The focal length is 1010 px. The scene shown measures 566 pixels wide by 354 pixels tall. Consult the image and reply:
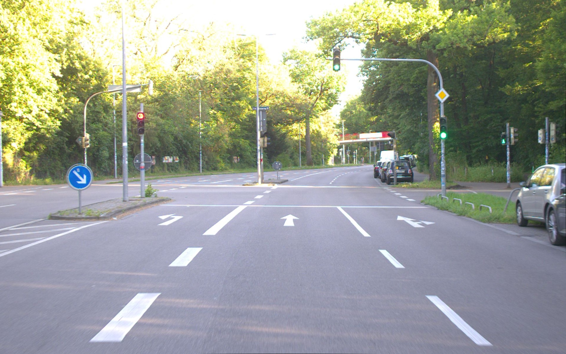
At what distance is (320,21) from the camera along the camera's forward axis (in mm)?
59846

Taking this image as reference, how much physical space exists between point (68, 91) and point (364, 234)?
47.3 metres

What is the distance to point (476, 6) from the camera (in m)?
57.4

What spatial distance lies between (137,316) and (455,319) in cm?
312

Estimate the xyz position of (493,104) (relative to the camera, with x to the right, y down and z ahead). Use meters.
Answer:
(14.70, -4.74, 70.08)

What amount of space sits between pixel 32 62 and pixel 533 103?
1236 inches

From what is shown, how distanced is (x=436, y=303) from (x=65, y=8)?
47.8 metres

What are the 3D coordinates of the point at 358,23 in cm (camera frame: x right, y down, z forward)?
(393, -757, 5131)

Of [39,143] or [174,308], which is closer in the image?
[174,308]

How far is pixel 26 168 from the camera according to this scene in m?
58.4

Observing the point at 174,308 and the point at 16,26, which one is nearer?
the point at 174,308

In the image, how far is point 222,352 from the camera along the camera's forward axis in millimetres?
8078

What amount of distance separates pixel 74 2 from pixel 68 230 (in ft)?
122

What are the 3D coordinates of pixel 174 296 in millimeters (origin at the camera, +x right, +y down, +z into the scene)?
(-1208, 1381, 11401)

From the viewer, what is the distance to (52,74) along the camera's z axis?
56702mm

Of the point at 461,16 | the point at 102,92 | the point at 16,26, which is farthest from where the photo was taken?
the point at 102,92

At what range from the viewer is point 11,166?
52594 mm

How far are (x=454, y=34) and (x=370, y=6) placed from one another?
4465 mm

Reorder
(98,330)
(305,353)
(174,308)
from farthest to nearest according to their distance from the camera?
1. (174,308)
2. (98,330)
3. (305,353)

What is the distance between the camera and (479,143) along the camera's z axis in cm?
6822

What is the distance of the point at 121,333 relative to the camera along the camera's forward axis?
8929mm

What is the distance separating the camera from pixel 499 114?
66.1m

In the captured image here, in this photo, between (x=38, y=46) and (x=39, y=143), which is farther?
(x=39, y=143)
